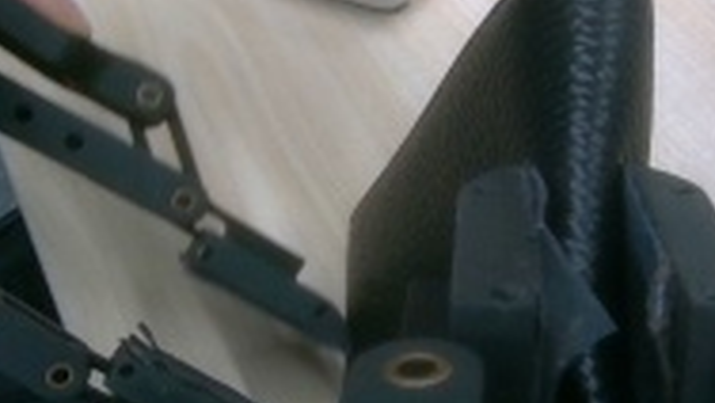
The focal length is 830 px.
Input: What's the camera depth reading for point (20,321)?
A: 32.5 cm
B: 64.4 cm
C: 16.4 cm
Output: C
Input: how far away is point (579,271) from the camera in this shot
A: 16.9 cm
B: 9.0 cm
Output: B
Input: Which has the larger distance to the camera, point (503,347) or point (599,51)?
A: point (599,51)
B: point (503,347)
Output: A
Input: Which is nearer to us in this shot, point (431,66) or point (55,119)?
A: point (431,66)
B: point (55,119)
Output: B
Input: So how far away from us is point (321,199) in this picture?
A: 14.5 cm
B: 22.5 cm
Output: B
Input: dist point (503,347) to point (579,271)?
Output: 2.1 cm
